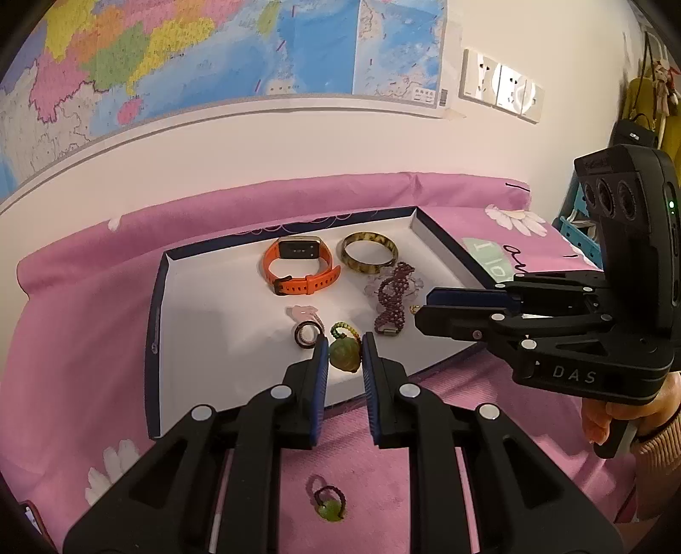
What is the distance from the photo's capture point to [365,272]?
0.840 ft

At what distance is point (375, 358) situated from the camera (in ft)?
0.32

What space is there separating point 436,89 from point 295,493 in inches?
18.45

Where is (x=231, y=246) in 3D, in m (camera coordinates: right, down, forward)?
(-0.113, -0.029, 0.249)

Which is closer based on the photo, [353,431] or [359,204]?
[353,431]

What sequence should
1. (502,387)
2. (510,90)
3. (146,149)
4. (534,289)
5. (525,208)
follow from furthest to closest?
(525,208) → (510,90) → (146,149) → (502,387) → (534,289)

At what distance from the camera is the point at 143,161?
0.744ft

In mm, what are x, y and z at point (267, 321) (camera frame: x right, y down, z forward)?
(-62, 38, 206)

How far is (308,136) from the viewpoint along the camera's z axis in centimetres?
29.4

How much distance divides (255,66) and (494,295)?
1.040 feet

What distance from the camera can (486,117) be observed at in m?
0.34

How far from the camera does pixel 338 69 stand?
0.24m

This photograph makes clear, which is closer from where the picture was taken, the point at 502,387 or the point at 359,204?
the point at 502,387

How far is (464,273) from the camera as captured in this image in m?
0.26

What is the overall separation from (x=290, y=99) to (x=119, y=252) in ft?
0.96

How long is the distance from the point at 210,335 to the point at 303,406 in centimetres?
14.8

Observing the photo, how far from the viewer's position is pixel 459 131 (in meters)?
0.35

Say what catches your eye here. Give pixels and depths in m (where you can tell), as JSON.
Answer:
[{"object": "white wall", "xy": [264, 141], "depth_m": 0.278}, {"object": "bangle", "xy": [369, 252]}, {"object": "white tray", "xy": [221, 341], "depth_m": 0.186}, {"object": "orange watch", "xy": [300, 266], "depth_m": 0.256}, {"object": "green pendant", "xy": [344, 357], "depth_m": 0.118}, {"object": "purple beaded bracelet", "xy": [392, 298]}]
